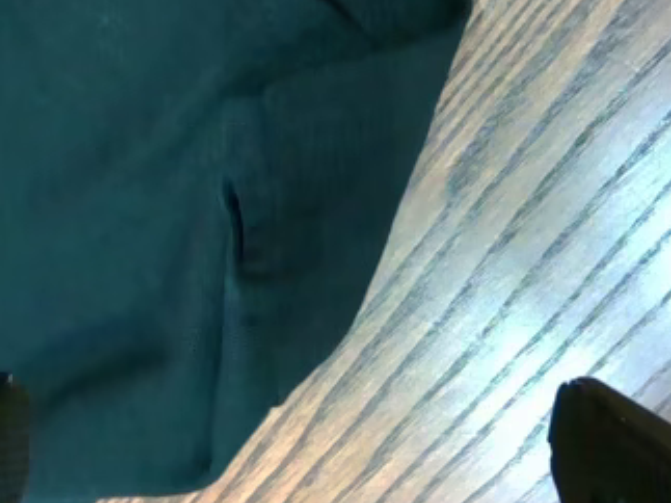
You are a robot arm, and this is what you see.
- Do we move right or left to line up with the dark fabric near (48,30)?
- Left, no doubt.
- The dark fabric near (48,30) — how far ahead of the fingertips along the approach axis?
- 10.6 cm forward.
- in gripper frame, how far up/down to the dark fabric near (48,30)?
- You'd move 3.0 cm up.
